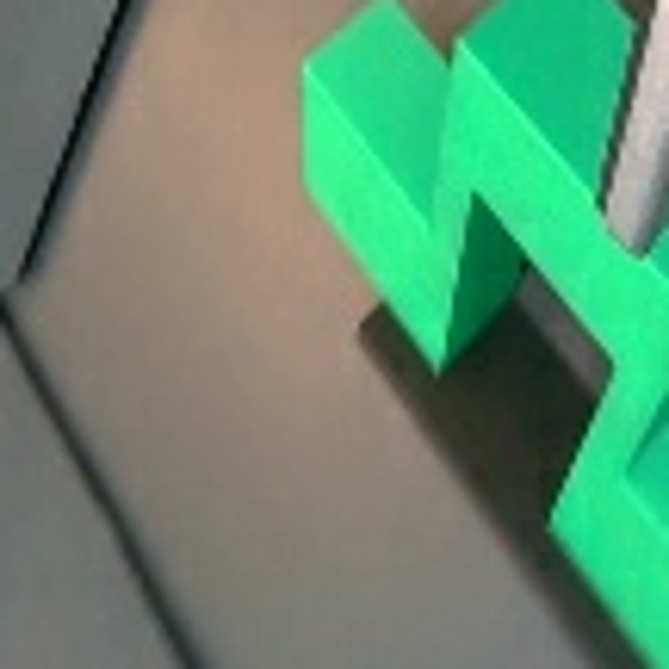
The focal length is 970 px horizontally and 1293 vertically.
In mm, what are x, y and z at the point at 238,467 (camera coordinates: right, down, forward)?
(-35, 36, 361)

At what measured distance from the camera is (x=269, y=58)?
1.083 ft

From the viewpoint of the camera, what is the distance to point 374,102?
24.5 centimetres

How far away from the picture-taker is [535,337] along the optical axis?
27.4cm

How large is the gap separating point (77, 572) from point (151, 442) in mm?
49

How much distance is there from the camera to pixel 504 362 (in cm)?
27.2

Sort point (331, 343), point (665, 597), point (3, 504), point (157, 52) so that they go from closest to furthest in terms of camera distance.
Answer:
point (665, 597)
point (331, 343)
point (157, 52)
point (3, 504)

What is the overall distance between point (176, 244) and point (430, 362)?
0.133 meters

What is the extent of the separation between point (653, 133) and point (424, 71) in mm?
139

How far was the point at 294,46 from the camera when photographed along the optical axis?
323 millimetres

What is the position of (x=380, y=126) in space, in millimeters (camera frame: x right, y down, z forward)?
(12, -40, 242)

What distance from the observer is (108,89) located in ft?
1.242

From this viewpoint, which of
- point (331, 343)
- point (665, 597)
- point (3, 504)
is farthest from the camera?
point (3, 504)

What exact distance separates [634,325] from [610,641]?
0.293 feet

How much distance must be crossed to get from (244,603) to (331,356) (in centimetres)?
8.4

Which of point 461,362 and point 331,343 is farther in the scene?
point 331,343

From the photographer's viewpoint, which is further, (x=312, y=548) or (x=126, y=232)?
(x=126, y=232)

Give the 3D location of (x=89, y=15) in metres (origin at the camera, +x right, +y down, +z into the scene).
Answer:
(-0.092, -0.090, 0.360)

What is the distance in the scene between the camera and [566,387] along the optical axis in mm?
269

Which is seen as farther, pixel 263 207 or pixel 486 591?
pixel 263 207

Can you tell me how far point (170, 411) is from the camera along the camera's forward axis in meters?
0.379

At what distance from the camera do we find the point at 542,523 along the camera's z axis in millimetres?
256
